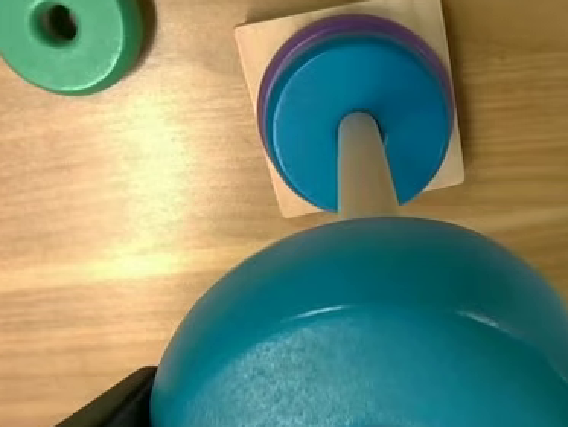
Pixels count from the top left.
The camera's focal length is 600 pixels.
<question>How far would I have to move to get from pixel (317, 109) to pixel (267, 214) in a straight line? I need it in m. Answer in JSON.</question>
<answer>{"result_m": 0.091}</answer>
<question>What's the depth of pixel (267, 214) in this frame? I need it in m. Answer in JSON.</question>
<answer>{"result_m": 0.289}</answer>
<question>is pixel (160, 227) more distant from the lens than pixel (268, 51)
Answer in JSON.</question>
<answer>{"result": true}</answer>
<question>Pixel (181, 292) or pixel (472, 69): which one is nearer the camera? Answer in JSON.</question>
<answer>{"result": "pixel (472, 69)"}</answer>
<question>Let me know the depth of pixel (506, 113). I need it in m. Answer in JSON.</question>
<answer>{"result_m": 0.261}</answer>
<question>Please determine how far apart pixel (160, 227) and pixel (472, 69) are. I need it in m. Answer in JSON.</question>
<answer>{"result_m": 0.164}</answer>
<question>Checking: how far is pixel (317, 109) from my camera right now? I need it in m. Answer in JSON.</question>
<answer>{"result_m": 0.208}</answer>
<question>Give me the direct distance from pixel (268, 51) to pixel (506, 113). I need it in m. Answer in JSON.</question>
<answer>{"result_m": 0.111}</answer>
